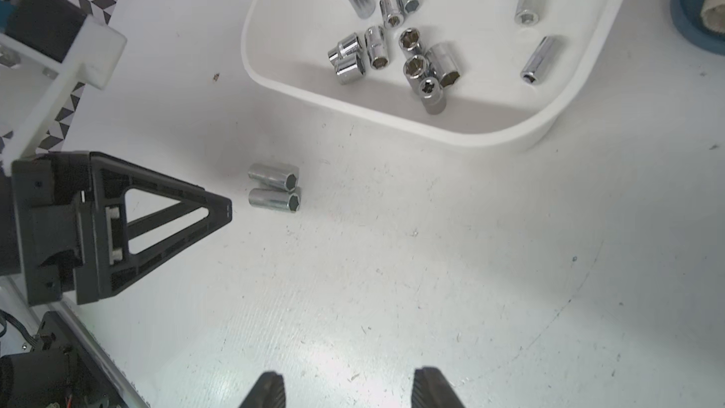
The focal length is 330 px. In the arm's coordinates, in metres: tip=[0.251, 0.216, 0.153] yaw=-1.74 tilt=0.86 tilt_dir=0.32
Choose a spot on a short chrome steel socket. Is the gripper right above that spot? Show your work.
Short chrome steel socket: pixel (360, 1)
Where the gripper would land: (430, 330)
Error right in the picture ~ -0.033 m
Error up in the picture ~ 0.234 m
Picture right, in the arm's axes = (cos(yaw), sin(yaw)) = (cos(-1.74), sin(-1.74)) = (-0.168, -0.986)
Picture up, in the arm's axes = (-sin(yaw), cos(yaw)) = (0.986, -0.168)
Move = error right * picture right + error up * picture up = -0.033 * (-0.168, -0.986) + 0.234 * (0.986, -0.168) = (0.236, -0.007) m
Goal = tip + move = (0.251, 0.216) + (0.236, -0.007) = (0.487, 0.209) m
Length of the move = sqrt(0.236**2 + (-0.007)**2) = 0.236 m
Lined up (within 0.02 m)? 0.236 >= 0.02, so no
